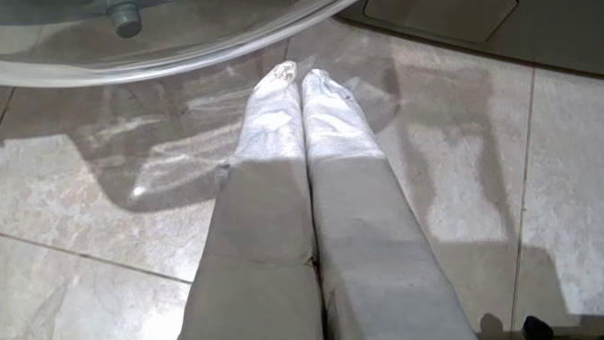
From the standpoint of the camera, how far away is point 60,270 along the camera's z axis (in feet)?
2.255

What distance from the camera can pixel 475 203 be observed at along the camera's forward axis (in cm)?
76.7

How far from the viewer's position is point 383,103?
0.793 m

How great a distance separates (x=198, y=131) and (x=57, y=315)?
10.87 inches

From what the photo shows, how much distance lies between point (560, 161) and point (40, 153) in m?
0.666

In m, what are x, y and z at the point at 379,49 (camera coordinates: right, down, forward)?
(0.102, -0.165, 0.814)

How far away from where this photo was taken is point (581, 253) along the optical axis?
2.508ft

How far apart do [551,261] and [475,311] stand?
4.58 inches

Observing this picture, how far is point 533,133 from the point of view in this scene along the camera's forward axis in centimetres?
80.3

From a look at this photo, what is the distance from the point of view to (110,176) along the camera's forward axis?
72.5 cm

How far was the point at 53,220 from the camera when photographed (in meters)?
0.702

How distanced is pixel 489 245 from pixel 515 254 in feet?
0.108

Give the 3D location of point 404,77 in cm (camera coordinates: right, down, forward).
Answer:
(13.3, -12.5, 80.7)

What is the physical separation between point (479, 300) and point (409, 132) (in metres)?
0.219

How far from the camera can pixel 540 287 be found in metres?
0.747

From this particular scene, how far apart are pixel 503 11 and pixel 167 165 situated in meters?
0.446

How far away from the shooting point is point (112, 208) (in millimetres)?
714

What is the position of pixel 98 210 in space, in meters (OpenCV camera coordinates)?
(-0.253, 0.050, 0.712)
